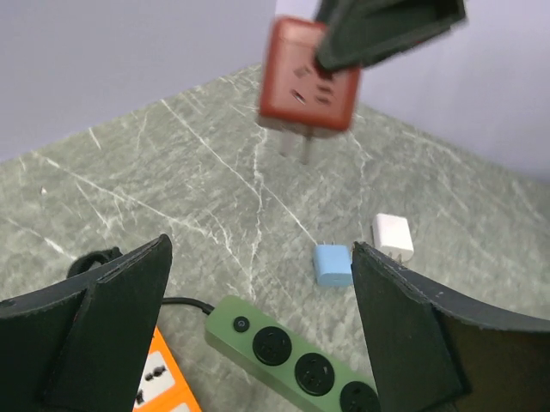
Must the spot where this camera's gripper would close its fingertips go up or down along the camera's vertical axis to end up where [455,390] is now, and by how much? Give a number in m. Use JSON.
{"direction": "down", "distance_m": 0.018}

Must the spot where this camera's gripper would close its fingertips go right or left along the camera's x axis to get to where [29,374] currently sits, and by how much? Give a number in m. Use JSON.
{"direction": "left", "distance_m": 0.042}

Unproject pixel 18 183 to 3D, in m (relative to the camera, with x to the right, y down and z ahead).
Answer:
(-0.340, -0.033, 0.443)

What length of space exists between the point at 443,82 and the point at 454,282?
0.42 m

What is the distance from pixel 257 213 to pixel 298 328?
0.558ft

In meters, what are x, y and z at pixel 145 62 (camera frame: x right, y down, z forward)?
(-0.223, -0.254, 0.581)

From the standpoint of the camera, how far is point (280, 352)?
30.6 centimetres

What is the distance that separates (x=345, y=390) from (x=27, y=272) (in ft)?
1.13

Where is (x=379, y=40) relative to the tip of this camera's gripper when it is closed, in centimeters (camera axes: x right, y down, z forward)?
(6.4, -10.9, 3.3)

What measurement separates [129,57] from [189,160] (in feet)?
0.67

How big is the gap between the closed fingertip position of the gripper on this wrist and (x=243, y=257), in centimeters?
26.8

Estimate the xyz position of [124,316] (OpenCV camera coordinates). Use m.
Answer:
(-0.047, 0.034, 0.105)

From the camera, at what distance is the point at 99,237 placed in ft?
1.32

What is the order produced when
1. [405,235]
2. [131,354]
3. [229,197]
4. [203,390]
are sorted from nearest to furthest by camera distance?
[131,354] < [203,390] < [405,235] < [229,197]

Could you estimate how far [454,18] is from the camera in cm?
17.8

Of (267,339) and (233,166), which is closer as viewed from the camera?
(267,339)

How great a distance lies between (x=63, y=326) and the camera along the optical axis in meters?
0.08

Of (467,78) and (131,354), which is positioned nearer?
(131,354)

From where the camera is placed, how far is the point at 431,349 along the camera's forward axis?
7.3 cm

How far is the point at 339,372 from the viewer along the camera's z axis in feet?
0.99

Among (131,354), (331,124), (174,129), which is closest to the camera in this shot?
(131,354)

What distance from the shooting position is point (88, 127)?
0.55 m

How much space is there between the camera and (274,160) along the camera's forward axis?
21.92 inches

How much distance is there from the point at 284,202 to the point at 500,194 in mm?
393

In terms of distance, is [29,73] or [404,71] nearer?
[29,73]

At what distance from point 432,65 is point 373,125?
0.16 metres

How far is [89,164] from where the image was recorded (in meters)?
0.49
